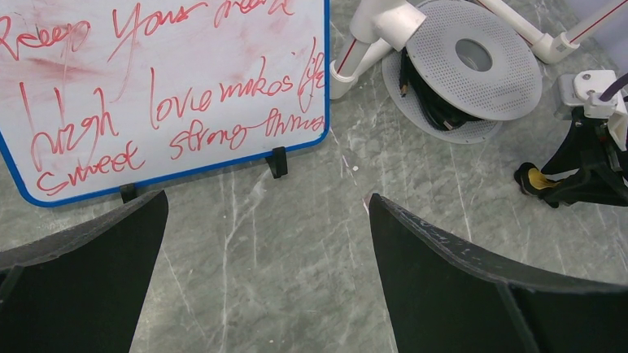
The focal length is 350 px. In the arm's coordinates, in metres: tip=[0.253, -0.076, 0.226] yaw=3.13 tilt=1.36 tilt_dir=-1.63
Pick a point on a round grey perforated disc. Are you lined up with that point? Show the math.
Round grey perforated disc: pixel (471, 55)
Going straight down, the gripper lands at: (227, 277)
Error right in the picture ≈ 0.294 m
Error up in the picture ≈ 0.281 m
Picture right, in the arm's axes = (cos(yaw), sin(yaw)) = (cos(3.13), sin(3.13)) = (-1.000, 0.012)
Picture up, in the arm's axes = (-sin(yaw), cos(yaw)) = (-0.012, -1.000)
Move = error right × picture right + error up × picture up = 0.294 × (-1.000, 0.012) + 0.281 × (-0.012, -1.000) = (-0.297, -0.277) m
Target = tip + move = (0.253, -0.076) + (-0.297, -0.277) = (-0.044, -0.353) m
Distance to move = √((-0.297)² + (-0.277)²) = 0.406 m
Lined up (within 0.02 m)? 0.406 ≥ 0.02, so no
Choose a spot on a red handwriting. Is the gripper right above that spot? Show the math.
Red handwriting: pixel (71, 33)
Going straight down, the gripper lands at: (227, 277)
Error right in the picture ≈ -0.141 m
Error up in the picture ≈ 0.153 m
Picture right, in the arm's axes = (cos(yaw), sin(yaw)) = (cos(3.13), sin(3.13)) = (-1.000, 0.012)
Picture up, in the arm's axes = (-sin(yaw), cos(yaw)) = (-0.012, -1.000)
Move = error right × picture right + error up × picture up = -0.141 × (-1.000, 0.012) + 0.153 × (-0.012, -1.000) = (0.139, -0.155) m
Target = tip + move = (0.253, -0.076) + (0.139, -0.155) = (0.392, -0.231) m
Distance to move = √(0.139² + (-0.155)²) = 0.208 m
Lined up (within 0.02 m)? 0.208 ≥ 0.02, so no
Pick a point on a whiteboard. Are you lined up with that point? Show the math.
Whiteboard: pixel (145, 67)
Going straight down, the gripper lands at: (227, 277)
Error right in the picture ≈ -0.089 m
Error up in the picture ≈ 0.151 m
Picture right, in the arm's axes = (cos(yaw), sin(yaw)) = (cos(3.13), sin(3.13)) = (-1.000, 0.012)
Picture up, in the arm's axes = (-sin(yaw), cos(yaw)) = (-0.012, -1.000)
Move = error right × picture right + error up × picture up = -0.089 × (-1.000, 0.012) + 0.151 × (-0.012, -1.000) = (0.087, -0.152) m
Target = tip + move = (0.253, -0.076) + (0.087, -0.152) = (0.340, -0.228) m
Distance to move = √(0.087² + (-0.152)²) = 0.175 m
Lined up (within 0.02 m)? 0.175 ≥ 0.02, so no
